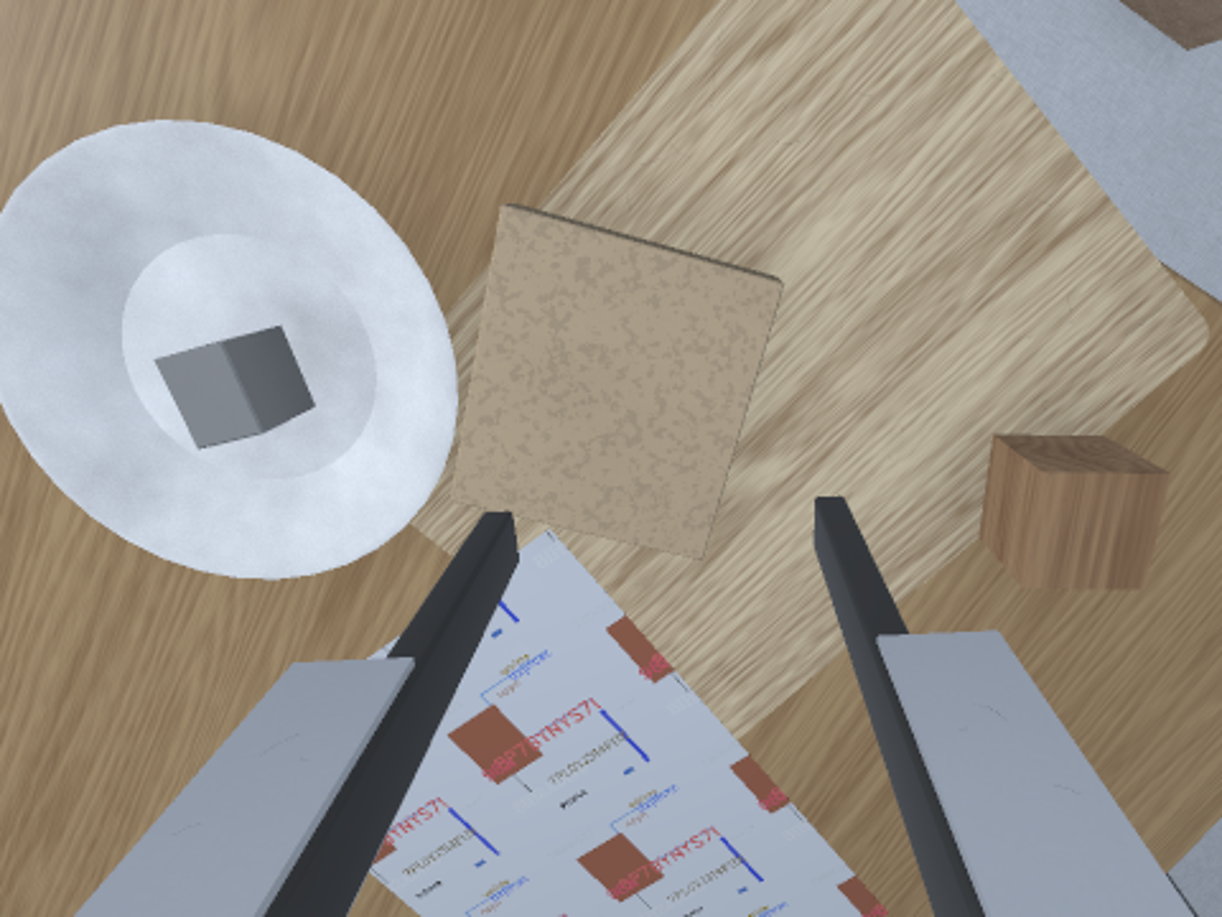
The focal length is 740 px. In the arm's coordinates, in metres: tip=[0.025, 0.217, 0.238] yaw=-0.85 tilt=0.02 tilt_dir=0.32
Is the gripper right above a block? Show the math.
Block: at (238, 385)
Going straight down, the gripper lands at: (679, 377)
Error right in the image: about -0.160 m
Error up in the image: about 0.007 m
Image right, in the arm's axes = (cos(yaw), sin(yaw)) = (cos(-0.85), sin(-0.85)) = (0.660, -0.751)
Image up, in the arm's axes = (-sin(yaw), cos(yaw)) = (0.751, 0.660)
Move = error right * image right + error up * image up = -0.160 * (0.660, -0.751) + 0.007 * (0.751, 0.660) = (-0.100, 0.125) m
Goal = tip + move = (0.025, 0.217) + (-0.100, 0.125) = (-0.075, 0.342) m
Length of the move = sqrt((-0.100)^2 + 0.125^2) = 0.160 m
Lined up (within 0.02 m)? 0.160 >= 0.02, so no
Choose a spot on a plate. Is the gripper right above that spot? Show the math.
Plate: at (202, 271)
Going straight down, the gripper lands at: (679, 377)
Error right in the image: about -0.189 m
Error up in the image: about 0.047 m
Image right, in the arm's axes = (cos(yaw), sin(yaw)) = (cos(-0.85), sin(-0.85)) = (0.660, -0.751)
Image up, in the arm's axes = (-sin(yaw), cos(yaw)) = (0.751, 0.660)
Move = error right * image right + error up * image up = -0.189 * (0.660, -0.751) + 0.047 * (0.751, 0.660) = (-0.089, 0.173) m
Goal = tip + move = (0.025, 0.217) + (-0.089, 0.173) = (-0.064, 0.390) m
Length of the move = sqrt((-0.089)^2 + 0.173^2) = 0.195 m
Lined up (within 0.02 m)? 0.195 >= 0.02, so no
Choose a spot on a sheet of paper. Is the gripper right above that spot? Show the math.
Sheet of paper: at (596, 783)
Going straight down, the gripper lands at: (679, 377)
Error right in the image: about -0.056 m
Error up in the image: about -0.221 m
Image right, in the arm's axes = (cos(yaw), sin(yaw)) = (cos(-0.85), sin(-0.85)) = (0.660, -0.751)
Image up, in the arm's axes = (-sin(yaw), cos(yaw)) = (0.751, 0.660)
Move = error right * image right + error up * image up = -0.056 * (0.660, -0.751) + (-0.221) * (0.751, 0.660) = (-0.203, -0.104) m
Goal = tip + move = (0.025, 0.217) + (-0.203, -0.104) = (-0.178, 0.113) m
Length of the move = sqrt((-0.203)^2 + (-0.104)^2) = 0.228 m
Lined up (within 0.02 m)? 0.228 >= 0.02, so no
